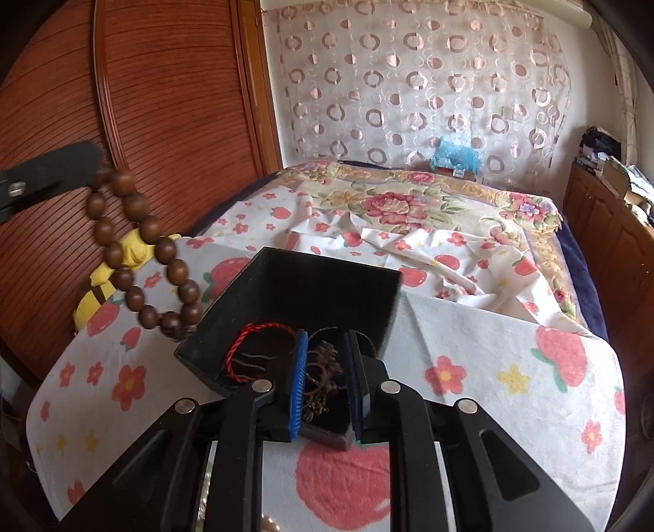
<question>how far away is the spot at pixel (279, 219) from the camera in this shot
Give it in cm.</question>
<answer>Estimated at 89.1 cm.</answer>
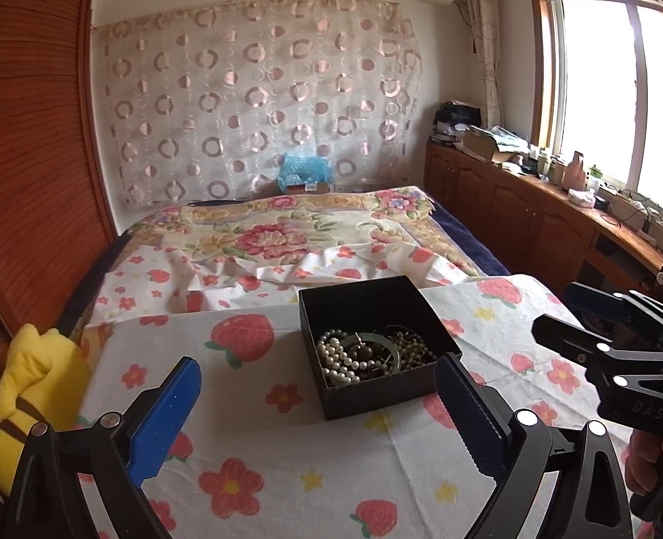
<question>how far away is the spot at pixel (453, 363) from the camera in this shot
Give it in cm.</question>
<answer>Estimated at 9.8 cm.</answer>
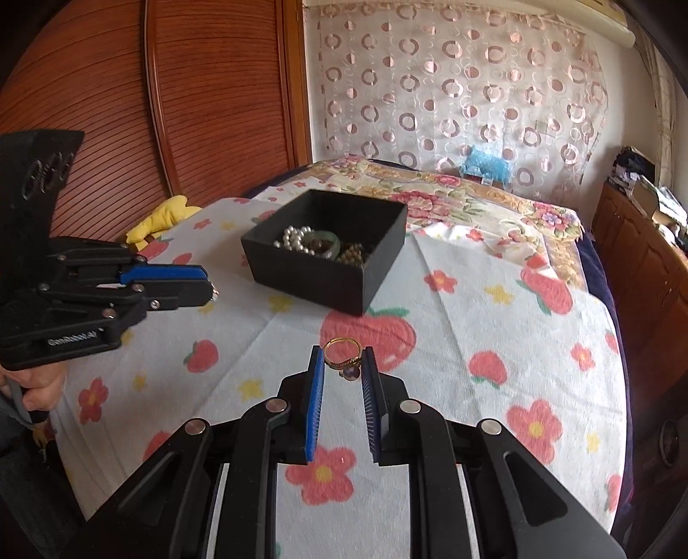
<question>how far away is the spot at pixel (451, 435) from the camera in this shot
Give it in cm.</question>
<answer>Estimated at 6.9 cm.</answer>
